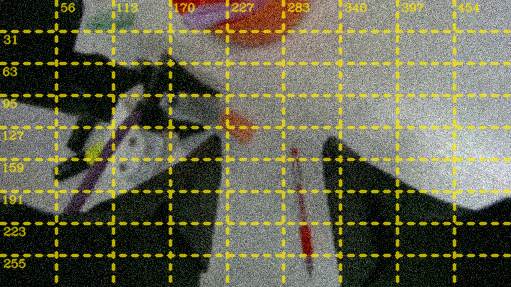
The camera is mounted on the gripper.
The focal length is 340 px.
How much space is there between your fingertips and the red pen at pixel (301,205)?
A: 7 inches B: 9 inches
B
